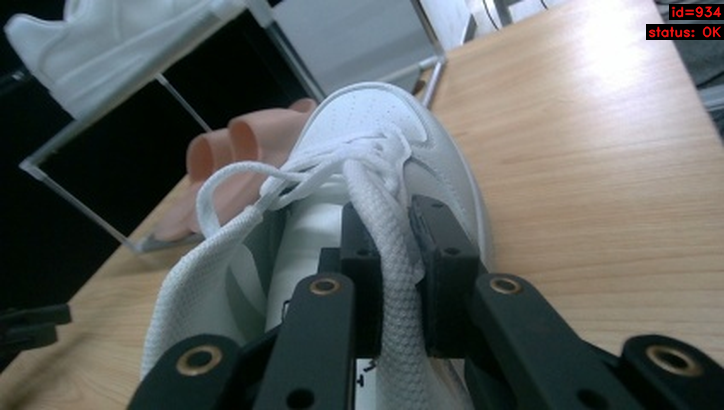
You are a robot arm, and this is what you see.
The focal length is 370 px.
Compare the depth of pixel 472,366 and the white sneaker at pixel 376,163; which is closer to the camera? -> Pixel 472,366.
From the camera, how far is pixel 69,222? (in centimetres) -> ~116.3 centimetres.
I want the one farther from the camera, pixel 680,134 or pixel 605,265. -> Pixel 680,134.
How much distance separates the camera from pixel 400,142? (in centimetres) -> ~16.1 centimetres.
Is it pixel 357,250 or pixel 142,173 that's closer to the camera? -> Pixel 357,250.
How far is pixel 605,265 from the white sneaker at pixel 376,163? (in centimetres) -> ~13.9 centimetres.
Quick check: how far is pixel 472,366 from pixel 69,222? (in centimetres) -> ~144.1 centimetres.
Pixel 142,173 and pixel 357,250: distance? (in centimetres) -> ~150.0 centimetres.
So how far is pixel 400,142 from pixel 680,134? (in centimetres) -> ~17.9 centimetres.
